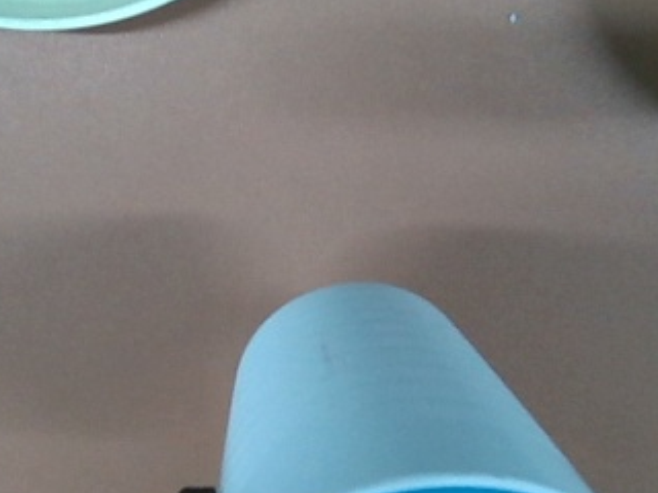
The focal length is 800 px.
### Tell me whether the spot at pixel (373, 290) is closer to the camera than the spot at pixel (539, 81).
yes

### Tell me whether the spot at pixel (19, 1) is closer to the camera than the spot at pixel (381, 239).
yes

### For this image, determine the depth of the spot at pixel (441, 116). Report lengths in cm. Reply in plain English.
27.0cm or so.

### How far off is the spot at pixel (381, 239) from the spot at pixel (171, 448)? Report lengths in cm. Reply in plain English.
I'd say 11.4cm.

